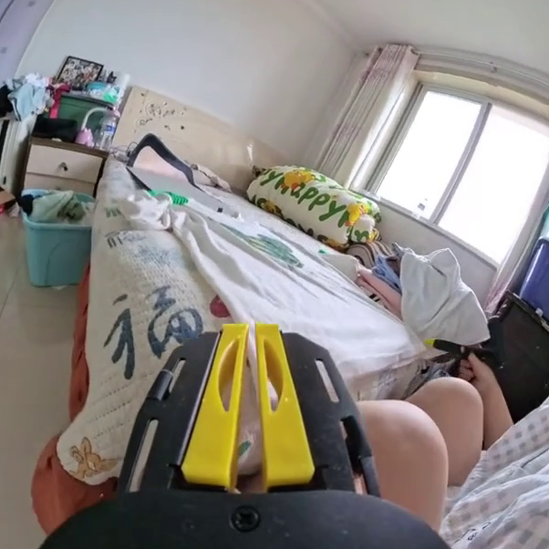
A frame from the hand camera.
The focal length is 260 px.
Quick one: depth of point (389, 169)?
(1) 2.20 metres
(2) 4.47 metres
(3) 9.05 metres
1

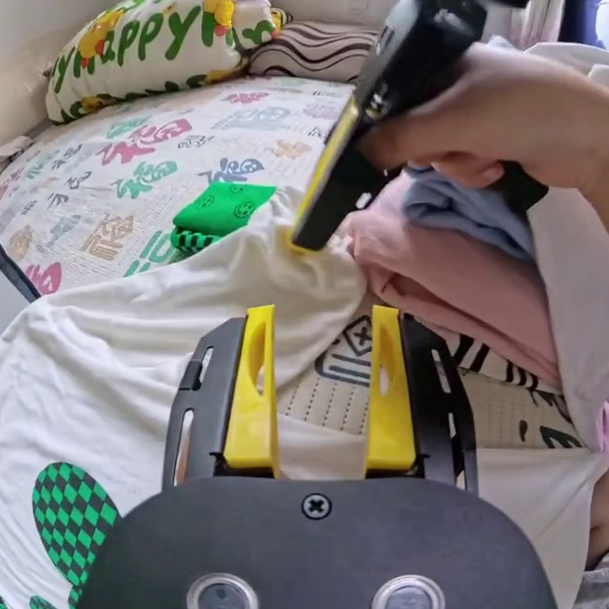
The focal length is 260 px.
Quick one: depth of point (201, 154)?
(1) 0.35 metres
(2) 0.17 metres
(3) 0.73 metres
(4) 1.53 metres
1

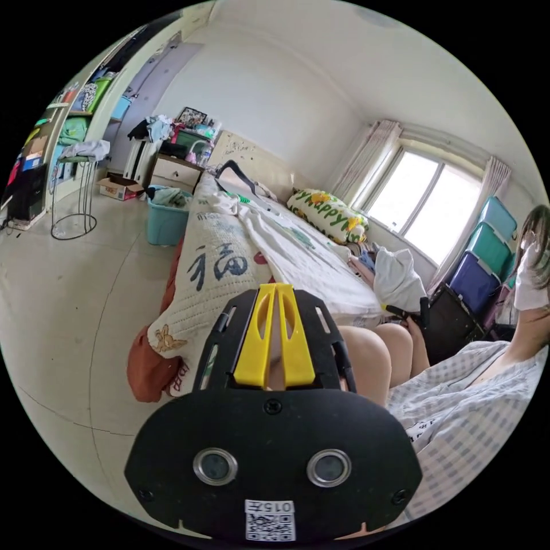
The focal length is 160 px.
Quick one: depth of point (160, 169)?
(1) 0.64 metres
(2) 1.67 metres
(3) 1.04 metres
(4) 0.40 metres
3

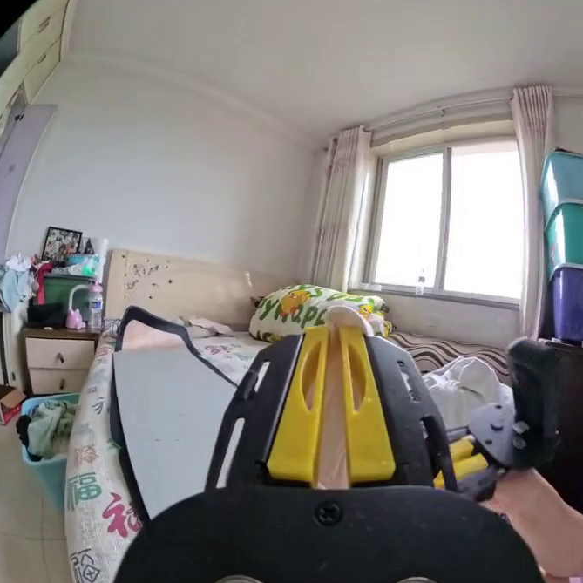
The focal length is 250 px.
Quick one: depth of point (450, 224)?
(1) 3.54 metres
(2) 1.66 metres
2

